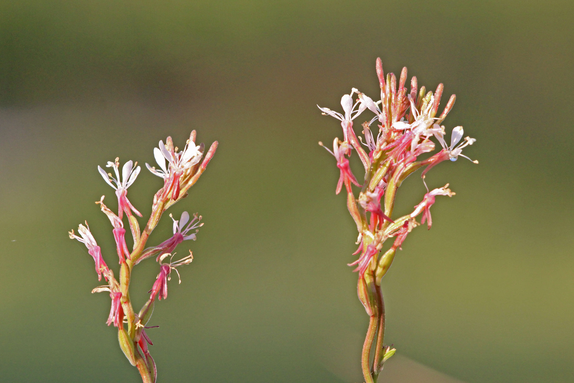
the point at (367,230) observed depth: 14.5 cm
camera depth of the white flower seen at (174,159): 15.5 cm
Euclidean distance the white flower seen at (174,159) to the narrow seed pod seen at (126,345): 3.8 cm
